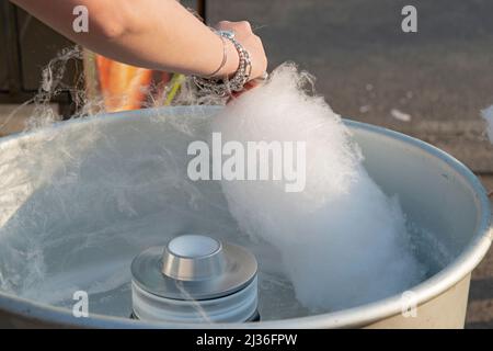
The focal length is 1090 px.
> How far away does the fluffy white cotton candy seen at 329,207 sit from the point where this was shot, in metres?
Estimated at 1.429 metres.
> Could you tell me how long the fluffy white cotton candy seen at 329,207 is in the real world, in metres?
around 0.320 metres
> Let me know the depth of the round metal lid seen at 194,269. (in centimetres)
Close to 132.0 centimetres.
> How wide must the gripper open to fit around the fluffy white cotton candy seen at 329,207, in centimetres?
Around 17.0 centimetres across.
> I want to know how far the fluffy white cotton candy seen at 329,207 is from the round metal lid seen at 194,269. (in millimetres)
The distance is about 215 millimetres.
